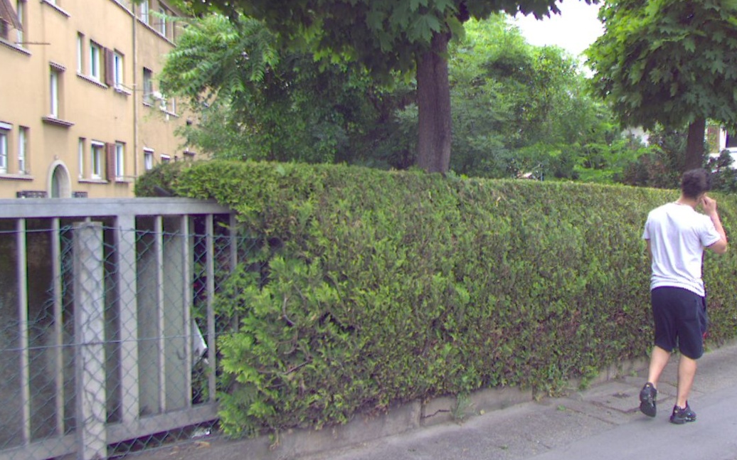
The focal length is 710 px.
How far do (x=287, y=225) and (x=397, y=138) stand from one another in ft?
31.9

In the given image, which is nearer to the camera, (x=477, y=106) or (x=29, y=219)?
(x=29, y=219)

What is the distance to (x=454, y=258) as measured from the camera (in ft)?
14.5

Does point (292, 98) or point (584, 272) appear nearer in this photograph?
point (584, 272)

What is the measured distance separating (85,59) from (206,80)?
9877 mm

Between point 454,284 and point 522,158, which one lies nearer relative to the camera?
point 454,284

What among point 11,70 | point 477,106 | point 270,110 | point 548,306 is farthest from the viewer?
point 11,70

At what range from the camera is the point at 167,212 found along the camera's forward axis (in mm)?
3542

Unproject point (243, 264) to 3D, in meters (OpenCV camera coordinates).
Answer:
(-0.66, 0.17, 3.76)

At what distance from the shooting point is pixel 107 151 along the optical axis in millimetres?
22673

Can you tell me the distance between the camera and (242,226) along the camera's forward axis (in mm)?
3706

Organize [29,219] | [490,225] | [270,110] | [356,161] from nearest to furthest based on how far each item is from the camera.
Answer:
1. [29,219]
2. [356,161]
3. [490,225]
4. [270,110]

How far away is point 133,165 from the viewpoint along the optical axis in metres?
25.7

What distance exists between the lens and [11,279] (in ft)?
10.4

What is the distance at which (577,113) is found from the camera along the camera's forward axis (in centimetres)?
1284

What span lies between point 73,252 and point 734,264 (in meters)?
6.42

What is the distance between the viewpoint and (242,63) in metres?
12.0

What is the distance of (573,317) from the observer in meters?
5.37

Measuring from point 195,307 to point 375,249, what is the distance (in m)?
1.03

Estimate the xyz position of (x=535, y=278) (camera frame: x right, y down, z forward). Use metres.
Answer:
(1.20, 0.33, 5.03)

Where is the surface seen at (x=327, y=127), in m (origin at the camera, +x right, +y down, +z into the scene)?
(-0.72, -1.75, 12.53)

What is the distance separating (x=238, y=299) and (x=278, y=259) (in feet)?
0.94

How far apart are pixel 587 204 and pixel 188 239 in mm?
3272
